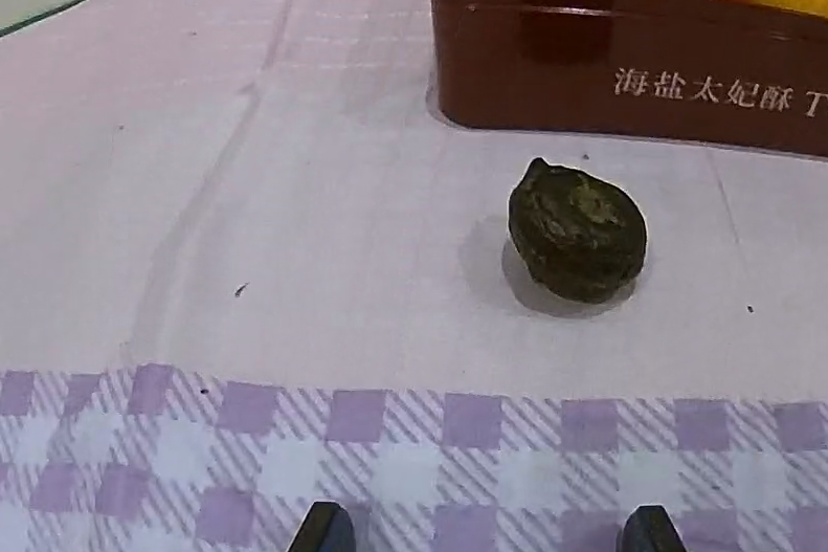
[request] If you swept your gaze across the photo from one side edge to the other, which edge, right or left, should you start from to reach the dark wrinkled fruit at (577, 228) as late as possible?
[reply] left
[request] Of two statements, 'the dark wrinkled fruit at (577, 228) is left of the centre' and 'the dark wrinkled fruit at (577, 228) is right of the centre', which is true, the second or the first?
[reply] the second
